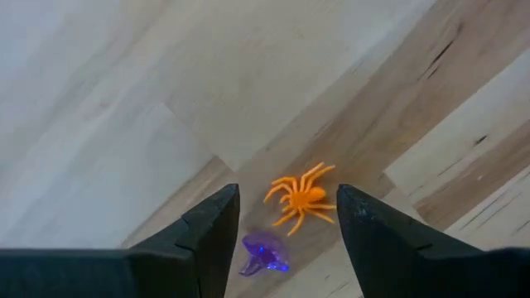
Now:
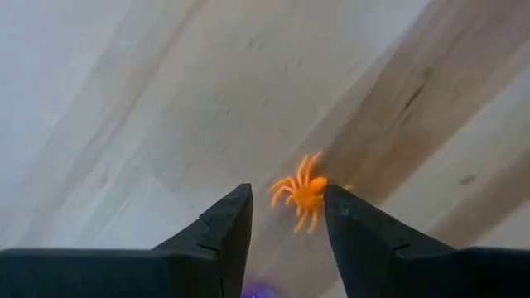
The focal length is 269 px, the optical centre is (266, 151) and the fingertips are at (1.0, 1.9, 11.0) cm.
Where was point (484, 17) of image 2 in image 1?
out of view
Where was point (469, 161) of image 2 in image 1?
[483, 121]
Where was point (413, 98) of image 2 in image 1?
[442, 52]
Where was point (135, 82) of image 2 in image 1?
out of view
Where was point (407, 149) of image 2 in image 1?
[429, 104]
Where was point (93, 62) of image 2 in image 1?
out of view
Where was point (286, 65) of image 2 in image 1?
out of view
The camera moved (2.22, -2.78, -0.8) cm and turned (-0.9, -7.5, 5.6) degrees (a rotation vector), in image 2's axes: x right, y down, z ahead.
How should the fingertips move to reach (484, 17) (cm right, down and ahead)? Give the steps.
In image 1: out of view, so can't triangulate
Depth ≈ 9.6 cm
Right of the camera = (x - centre x) * depth / focal length = (484 - 266) * 9.6 / 269 = 7.8 cm
Down from the camera = (y - centre y) * depth / focal length = (17 - 151) * 9.6 / 269 = -4.8 cm
Offset = (right, down, depth) - fingertips = (7.8, -4.8, 9.6) - (1.0, 1.9, 11.0) = (6.8, -6.7, -1.4) cm
Between the fingers? no
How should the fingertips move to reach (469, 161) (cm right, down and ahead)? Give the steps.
In image 1: (483, 121)
Lens distortion: small
Corrected for the turn = (483, 121) rotated by (0.9, 7.5, -5.6) degrees = (544, 87)
Disparity in x = 544 - 469 = 75 px
Pixels from centre = 544 - 266 = 278 px
Depth = (focal length * move right - pixels from centre * move ahead) / disparity = (269 * 2.22 - 278 * (-0.8)) / 75 = (597.18 - (-222.4)) / 75 = 819.58 / 75 = 10.9 cm
Right of the camera = (x - centre x) * depth / focal length = (469 - 266) * 10.9 / 269 = 8.2 cm
Down from the camera = (y - centre y) * depth / focal length = (161 - 151) * 10.9 / 269 = 0.4 cm
Offset = (right, down, depth) - fingertips = (8.2, 0.4, 10.9) - (1.0, 1.9, 11.0) = (7.2, -1.5, -0.1) cm
Between the fingers? no
